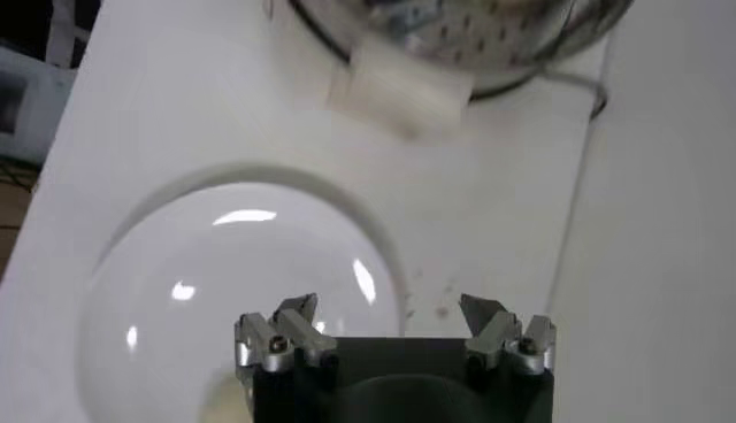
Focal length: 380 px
Q: What's the range from the camera to the plate located at (229, 276) (cm)?
A: 39.7 cm
Q: camera to the spot at pixel (81, 351) distance pls
Use cm.
A: 34.6 cm
Q: Given the spot at pixel (487, 259) and the spot at pixel (109, 156), return the one farther from the camera.
A: the spot at pixel (487, 259)
